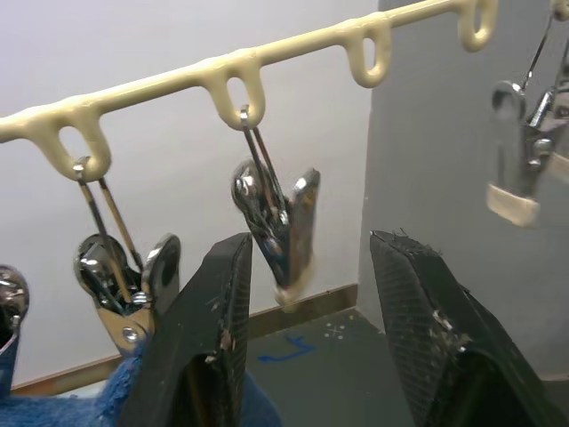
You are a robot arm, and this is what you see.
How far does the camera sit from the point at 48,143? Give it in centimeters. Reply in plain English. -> In camera coordinates, the point at 48,143 has a depth of 11.5 centimeters.
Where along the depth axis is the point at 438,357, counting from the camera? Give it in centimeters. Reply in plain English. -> The point at 438,357 has a depth from the camera of 6.3 centimeters.
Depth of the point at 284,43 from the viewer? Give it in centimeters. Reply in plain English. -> Relative to the camera, the point at 284,43 sits at a depth of 12.3 centimeters.
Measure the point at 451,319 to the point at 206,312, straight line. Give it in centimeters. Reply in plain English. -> The real-world distance between the point at 451,319 and the point at 206,312 is approximately 4.6 centimeters.
